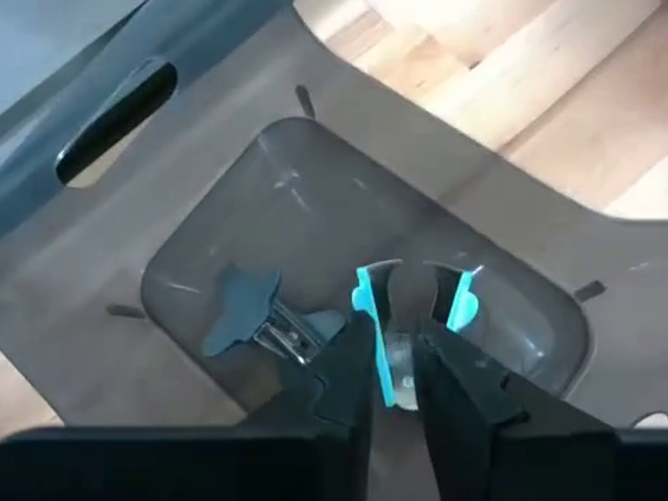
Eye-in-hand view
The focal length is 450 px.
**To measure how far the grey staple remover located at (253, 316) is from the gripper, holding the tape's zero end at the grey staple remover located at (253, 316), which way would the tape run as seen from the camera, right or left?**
Right

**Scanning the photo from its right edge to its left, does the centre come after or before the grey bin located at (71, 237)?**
Before

